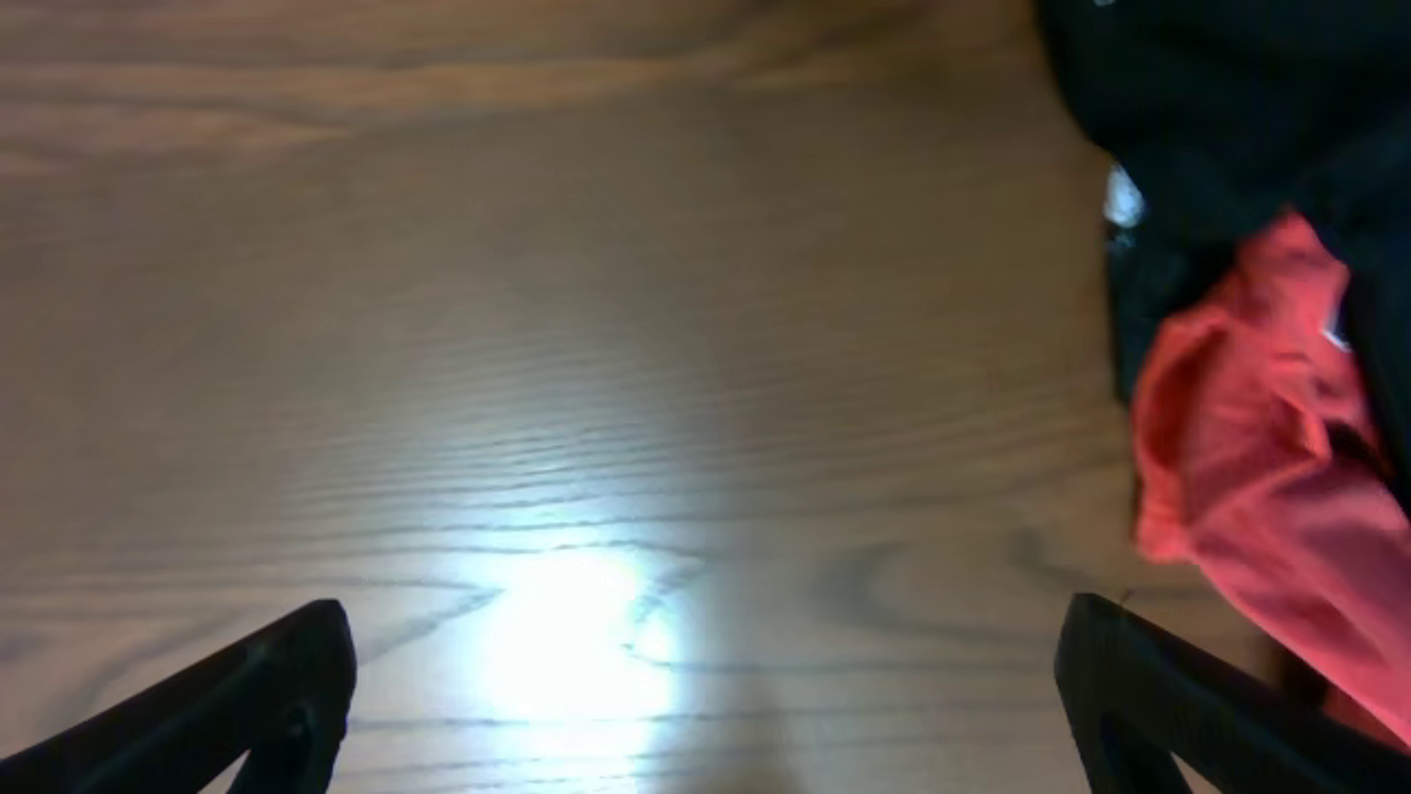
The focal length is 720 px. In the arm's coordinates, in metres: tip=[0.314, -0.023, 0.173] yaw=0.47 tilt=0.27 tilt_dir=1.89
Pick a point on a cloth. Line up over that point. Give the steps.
Cloth: at (1266, 506)
Spot straight below the gripper: (681, 408)
Error right in the picture ≈ 0.194 m
Error up in the picture ≈ -0.024 m
Picture right, in the arm's axes = (cos(yaw), sin(yaw)) = (cos(0.47), sin(0.47)) = (0.892, 0.453)
Picture up, in the arm's axes = (-sin(yaw), cos(yaw)) = (-0.453, 0.892)
Move = error right × picture right + error up × picture up = 0.194 × (0.892, 0.453) + (-0.024) × (-0.453, 0.892) = (0.184, 0.066) m
New position = tip + move = (0.314, -0.023) + (0.184, 0.066) = (0.498, 0.043) m
Length of the move = √(0.184² + 0.066²) = 0.195 m
Lined up before the move (within 0.02 m)? 0.195 ≥ 0.02, so no
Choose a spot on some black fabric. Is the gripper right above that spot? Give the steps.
Black fabric: at (1242, 95)
Spot straight below the gripper: (681, 408)
Error right in the picture ≈ 0.184 m
Error up in the picture ≈ 0.110 m
Picture right, in the arm's axes = (cos(yaw), sin(yaw)) = (cos(0.47), sin(0.47)) = (0.892, 0.453)
Picture up, in the arm's axes = (-sin(yaw), cos(yaw)) = (-0.453, 0.892)
Move = error right × picture right + error up × picture up = 0.184 × (0.892, 0.453) + 0.110 × (-0.453, 0.892) = (0.114, 0.181) m
New position = tip + move = (0.314, -0.023) + (0.114, 0.181) = (0.428, 0.158) m
Length of the move = √(0.114² + 0.181²) = 0.214 m
Lined up (within 0.02 m)? 0.214 ≥ 0.02, so no
